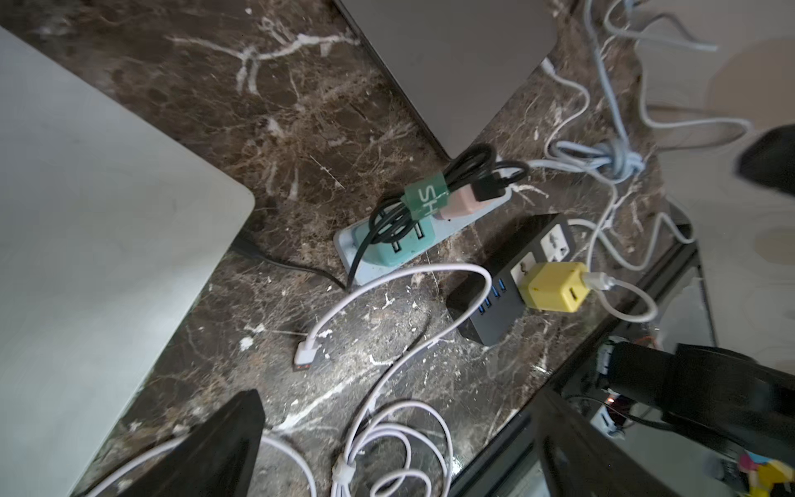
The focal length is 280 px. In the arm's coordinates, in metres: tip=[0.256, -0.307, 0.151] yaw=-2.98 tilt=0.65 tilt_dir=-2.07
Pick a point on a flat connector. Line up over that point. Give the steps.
Flat connector: pixel (305, 357)
Where the gripper would land: (321, 324)
Gap right in the image ≈ -0.010 m
Gap up in the image ≈ -0.025 m
Image right, in the arm's axes = (cos(yaw), sin(yaw)) = (cos(-2.98), sin(-2.98)) = (-0.987, -0.161)
Image up, in the arm's axes = (-sin(yaw), cos(yaw)) = (0.161, -0.987)
Move = gap right × image right + gap up × image up = -0.010 × (-0.987, -0.161) + (-0.025) × (0.161, -0.987) = (0.006, 0.026) m
Target = tip + move = (0.256, -0.307) + (0.006, 0.026) = (0.262, -0.281) m
Length of the move = √(0.006² + 0.026²) = 0.027 m
Lined up to begin with (within 0.02 m)? 0.027 ≥ 0.02, so no
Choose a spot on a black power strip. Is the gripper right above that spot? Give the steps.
Black power strip: pixel (487, 314)
Where the gripper would land: (321, 324)
Gap right in the image ≈ 0.145 m
Gap up in the image ≈ -0.001 m
Image right, in the arm's axes = (cos(yaw), sin(yaw)) = (cos(-2.98), sin(-2.98)) = (-0.987, -0.161)
Image up, in the arm's axes = (-sin(yaw), cos(yaw)) = (0.161, -0.987)
Move = gap right × image right + gap up × image up = 0.145 × (-0.987, -0.161) + (-0.001) × (0.161, -0.987) = (-0.143, -0.022) m
Target = tip + move = (0.256, -0.307) + (-0.143, -0.022) = (0.113, -0.329) m
Length of the move = √((-0.143)² + (-0.022)²) = 0.145 m
Lined up (within 0.02 m)? 0.145 ≥ 0.02, so no
